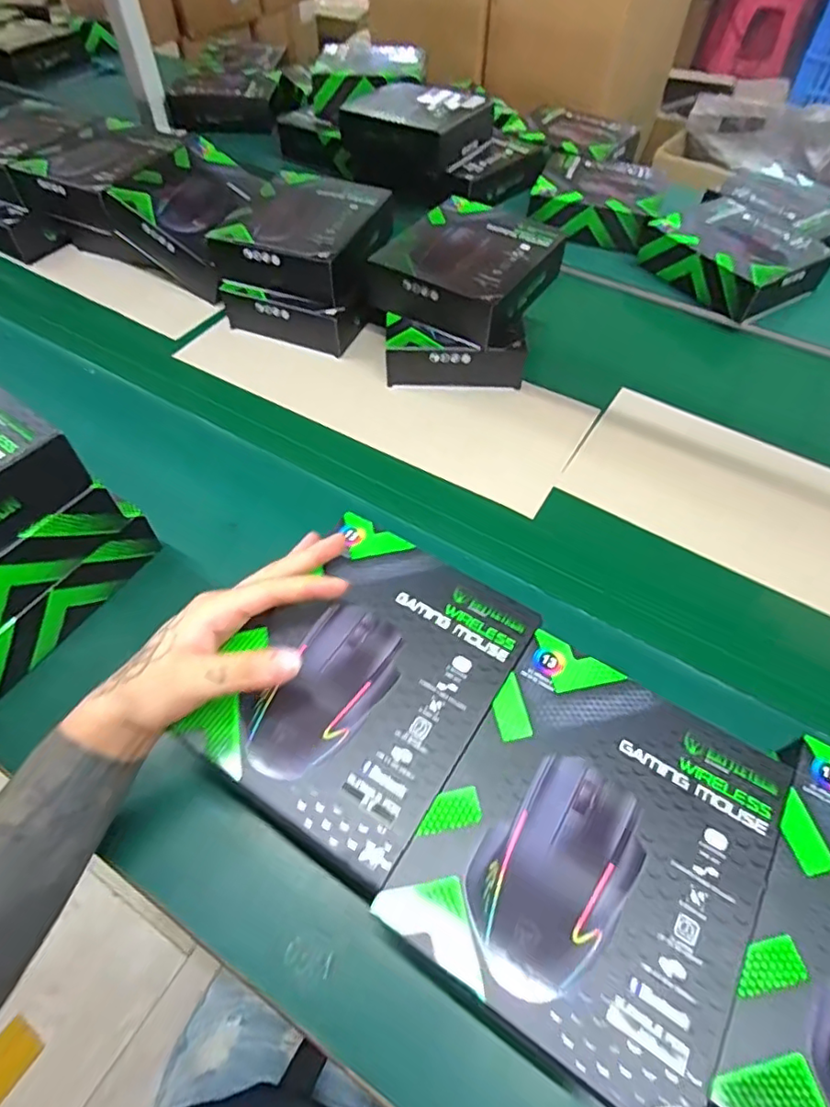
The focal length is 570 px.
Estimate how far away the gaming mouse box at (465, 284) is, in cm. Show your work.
Opposite edges: (389, 241), (539, 296)
Actual span: about 18.5 cm
Span in pixels = sqrt((539 - 389)^2 + (296 - 241)^2) = 160 px
Depth = focal length * actual span / span in pixels = 570 * 18.5 / 160 = 65.9 cm
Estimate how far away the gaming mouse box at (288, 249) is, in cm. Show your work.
Opposite edges: (207, 233), (391, 233)
Actual span: about 22.4 cm
Span in pixels = 391 - 207 = 184 px
Depth = focal length * actual span / span in pixels = 570 * 22.4 / 184 = 69.4 cm
